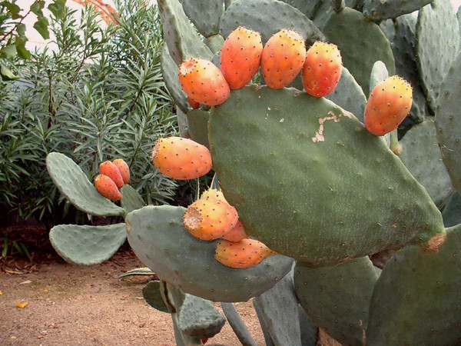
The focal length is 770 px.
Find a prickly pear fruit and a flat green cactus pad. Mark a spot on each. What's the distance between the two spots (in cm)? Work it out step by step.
Prickly pear fruit: at (240, 56), depth ≈ 96.5 cm
Flat green cactus pad: at (315, 177), depth ≈ 100.6 cm
Gap across the image ≈ 18.1 cm
Depth gap = 100.6 - 96.5 = 4.1 cm
Straight-line distance = √(gap across the image² + depth gap²) = √(18.1² + 4.1²) = 18.6 cm
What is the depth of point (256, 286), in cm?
125.9
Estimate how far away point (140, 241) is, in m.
1.27
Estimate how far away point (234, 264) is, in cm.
119.8
